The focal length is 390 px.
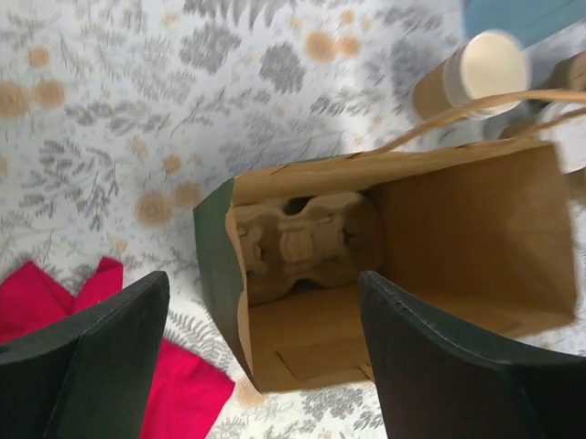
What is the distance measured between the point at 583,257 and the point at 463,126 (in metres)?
0.292

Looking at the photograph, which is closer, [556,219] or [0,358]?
[0,358]

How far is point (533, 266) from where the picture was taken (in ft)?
0.901

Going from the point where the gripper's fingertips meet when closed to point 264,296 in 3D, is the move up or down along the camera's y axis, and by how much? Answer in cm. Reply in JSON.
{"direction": "down", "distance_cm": 6.1}

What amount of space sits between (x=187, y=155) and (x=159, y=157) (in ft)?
0.100

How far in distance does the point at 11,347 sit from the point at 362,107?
1.622 ft

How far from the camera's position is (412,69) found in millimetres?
541

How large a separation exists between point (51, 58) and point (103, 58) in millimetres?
51

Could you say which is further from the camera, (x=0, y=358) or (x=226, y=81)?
(x=226, y=81)

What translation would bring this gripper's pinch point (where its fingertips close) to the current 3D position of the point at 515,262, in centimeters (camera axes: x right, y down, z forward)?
(16.9, 1.1, 14.0)

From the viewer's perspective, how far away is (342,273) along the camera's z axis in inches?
17.65

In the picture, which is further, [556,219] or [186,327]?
[186,327]

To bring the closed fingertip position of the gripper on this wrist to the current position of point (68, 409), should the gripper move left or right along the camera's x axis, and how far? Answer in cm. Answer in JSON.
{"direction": "left", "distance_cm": 3.2}

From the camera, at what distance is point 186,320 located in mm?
434

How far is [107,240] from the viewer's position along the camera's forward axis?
0.410m

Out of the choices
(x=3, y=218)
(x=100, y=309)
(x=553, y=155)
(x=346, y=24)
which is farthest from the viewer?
(x=346, y=24)

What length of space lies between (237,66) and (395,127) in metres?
0.219

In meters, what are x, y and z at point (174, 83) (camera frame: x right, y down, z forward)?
(-0.134, -0.154, 0.438)

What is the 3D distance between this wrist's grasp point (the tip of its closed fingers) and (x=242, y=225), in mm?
273

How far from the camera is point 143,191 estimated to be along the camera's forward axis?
0.424m

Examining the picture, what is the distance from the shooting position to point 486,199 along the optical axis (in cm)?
30.5

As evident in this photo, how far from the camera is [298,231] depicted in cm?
43.0

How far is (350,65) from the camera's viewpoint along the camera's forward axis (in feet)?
1.675

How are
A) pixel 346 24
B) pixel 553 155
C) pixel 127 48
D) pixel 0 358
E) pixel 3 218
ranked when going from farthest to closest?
pixel 346 24 > pixel 127 48 > pixel 3 218 > pixel 553 155 > pixel 0 358

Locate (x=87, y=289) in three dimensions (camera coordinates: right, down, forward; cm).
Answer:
(-20.9, 7.1, 38.7)

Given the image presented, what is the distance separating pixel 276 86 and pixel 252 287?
0.243 m

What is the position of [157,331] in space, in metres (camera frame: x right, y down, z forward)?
(-0.046, 0.038, 0.130)
